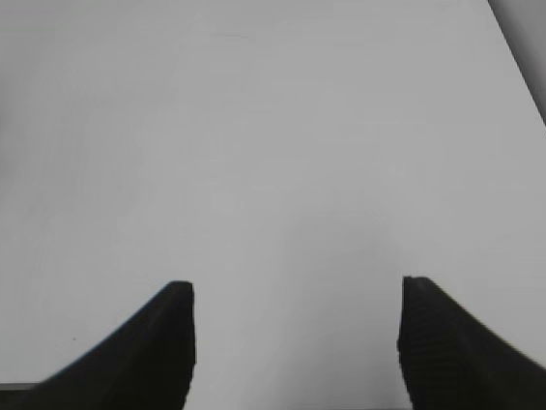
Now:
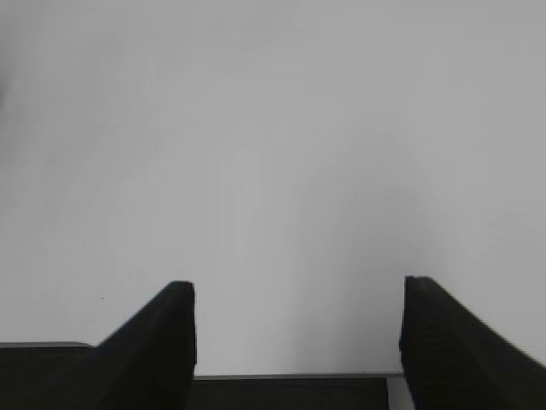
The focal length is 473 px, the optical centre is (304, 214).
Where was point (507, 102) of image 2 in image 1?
[455, 156]
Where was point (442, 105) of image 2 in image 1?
[396, 158]
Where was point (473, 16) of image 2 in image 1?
[423, 82]
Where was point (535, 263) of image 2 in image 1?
[485, 302]
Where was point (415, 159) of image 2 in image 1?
[372, 205]
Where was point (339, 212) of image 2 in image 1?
[301, 253]
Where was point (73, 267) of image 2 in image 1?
[33, 306]
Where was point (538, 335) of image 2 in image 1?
hidden
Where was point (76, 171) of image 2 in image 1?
[43, 213]
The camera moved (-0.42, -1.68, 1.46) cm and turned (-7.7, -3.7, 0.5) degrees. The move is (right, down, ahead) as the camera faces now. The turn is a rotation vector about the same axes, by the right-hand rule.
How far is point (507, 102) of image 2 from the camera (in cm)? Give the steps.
In image 1: (455, 156)
Lens distortion: small
Without the rotation = (455, 156) rotated by (7.7, 3.7, -0.5) degrees = (493, 86)
Parallax in y = 86 − 102 = -16 px
Pixels from centre = 86 − 214 = -128 px
Depth = (focal length × move down − pixels from centre × move ahead) / parallax = (473 × (-1.68) − (-128) × 1.46) / (-16) = (-794.64 − (-186.88)) / (-16) = -607.76 / (-16) = 38.0 cm
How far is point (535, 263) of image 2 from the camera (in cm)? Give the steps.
In image 1: (485, 302)
Lens distortion: small
Without the rotation = (485, 302) rotated by (7.7, 3.7, -0.5) degrees = (518, 237)
Parallax in y = 237 − 263 = -26 px
Pixels from centre = 237 − 214 = 23 px
Depth = (focal length × move down − pixels from centre × move ahead) / parallax = (473 × (-1.68) − 23 × 1.46) / (-26) = (-794.64 − 33.58) / (-26) = -828.22 / (-26) = 31.9 cm
